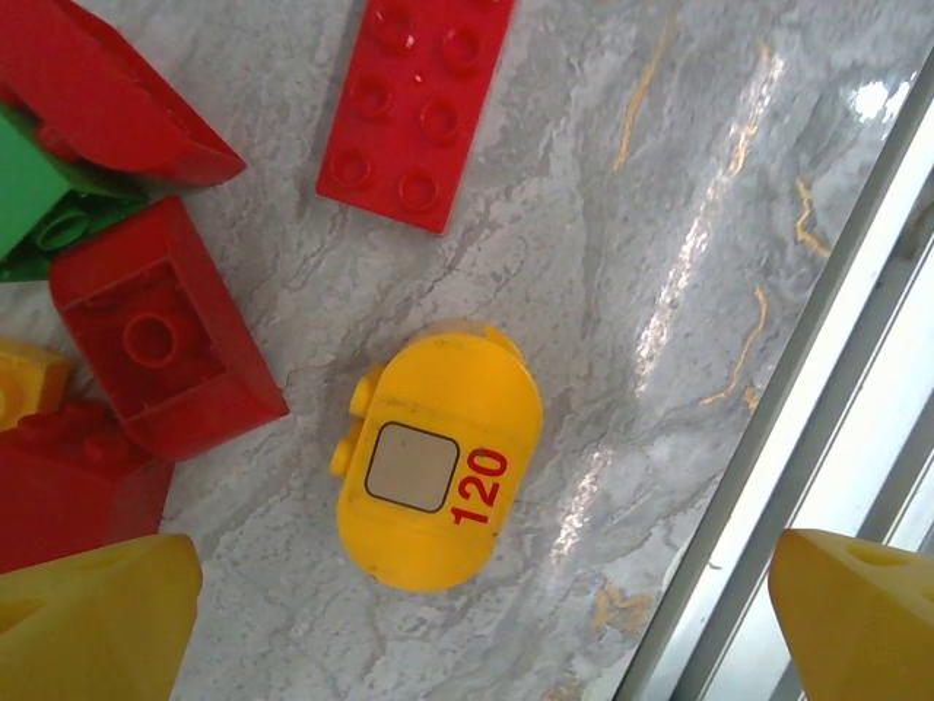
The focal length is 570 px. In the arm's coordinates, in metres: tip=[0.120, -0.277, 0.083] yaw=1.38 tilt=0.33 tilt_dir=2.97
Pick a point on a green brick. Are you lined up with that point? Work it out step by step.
Green brick: at (38, 205)
Spot straight below the gripper: (483, 486)
Offset right in the image: about -0.095 m
Offset up in the image: about 0.063 m
Image right, in the arm's axes = (cos(yaw), sin(yaw)) = (cos(1.38), sin(1.38)) = (0.190, 0.982)
Image up, in the arm's axes = (-sin(yaw), cos(yaw)) = (-0.982, 0.190)
Move = offset right * image right + offset up * image up = -0.095 * (0.190, 0.982) + 0.063 * (-0.982, 0.190) = (-0.080, -0.081) m
Target = tip + move = (0.120, -0.277) + (-0.080, -0.081) = (0.040, -0.358) m
Distance to move = sqrt((-0.080)^2 + (-0.081)^2) = 0.114 m
Lined up (within 0.02 m)? 0.114 >= 0.02, so no
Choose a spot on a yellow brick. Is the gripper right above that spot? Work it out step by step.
Yellow brick: at (438, 475)
Spot straight below the gripper: (483, 486)
Offset right in the image: about -0.010 m
Offset up in the image: about 0.003 m
Image right, in the arm's axes = (cos(yaw), sin(yaw)) = (cos(1.38), sin(1.38)) = (0.190, 0.982)
Image up, in the arm's axes = (-sin(yaw), cos(yaw)) = (-0.982, 0.190)
Move = offset right * image right + offset up * image up = -0.010 * (0.190, 0.982) + 0.003 * (-0.982, 0.190) = (-0.005, -0.009) m
Target = tip + move = (0.120, -0.277) + (-0.005, -0.009) = (0.115, -0.286) m
Distance to move = sqrt((-0.005)^2 + (-0.009)^2) = 0.010 m
Lined up (within 0.02 m)? 0.010 < 0.02, so yes
